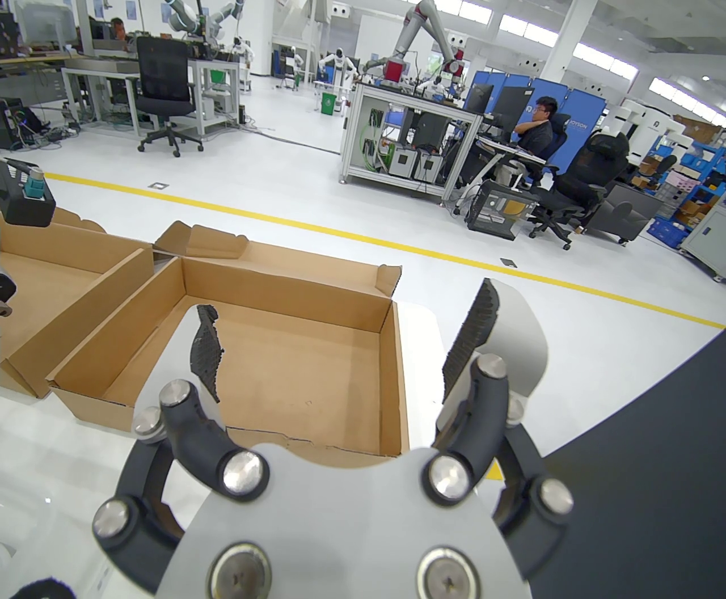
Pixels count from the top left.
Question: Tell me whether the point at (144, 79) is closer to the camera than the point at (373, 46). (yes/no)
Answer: Yes.

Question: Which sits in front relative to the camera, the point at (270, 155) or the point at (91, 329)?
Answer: The point at (91, 329).

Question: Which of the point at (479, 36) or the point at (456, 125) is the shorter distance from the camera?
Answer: The point at (456, 125).

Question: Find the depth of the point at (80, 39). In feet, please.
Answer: 8.7 feet.

